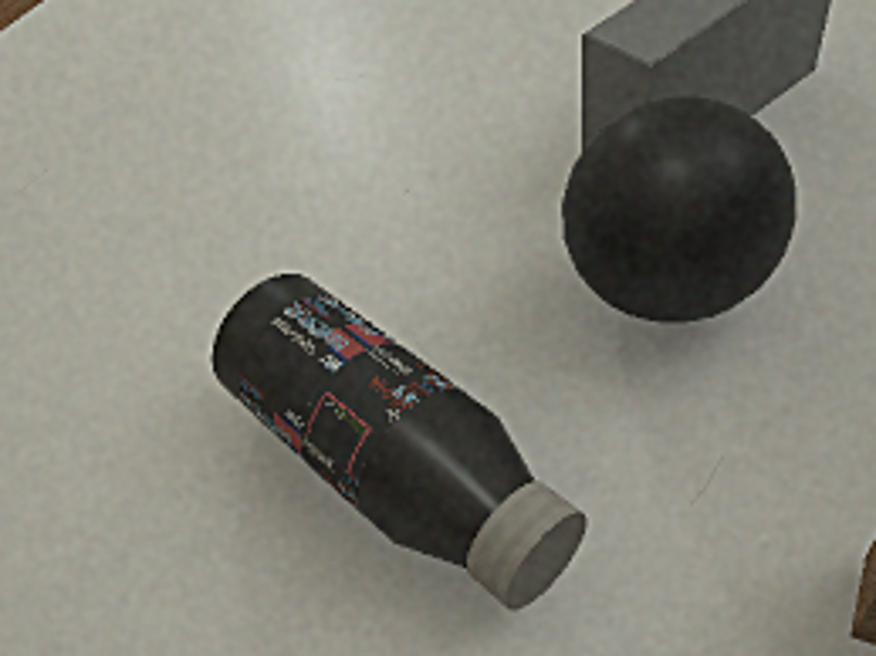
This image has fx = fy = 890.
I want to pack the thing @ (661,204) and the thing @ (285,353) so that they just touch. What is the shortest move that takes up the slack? approximately 0.053 m
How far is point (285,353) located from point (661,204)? approximately 0.109 m
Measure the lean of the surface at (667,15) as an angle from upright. approximately 90 deg
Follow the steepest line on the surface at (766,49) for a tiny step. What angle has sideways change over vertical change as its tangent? approximately 0 deg
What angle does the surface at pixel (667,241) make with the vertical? approximately 29 deg
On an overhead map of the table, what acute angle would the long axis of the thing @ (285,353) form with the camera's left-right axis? approximately 45 deg
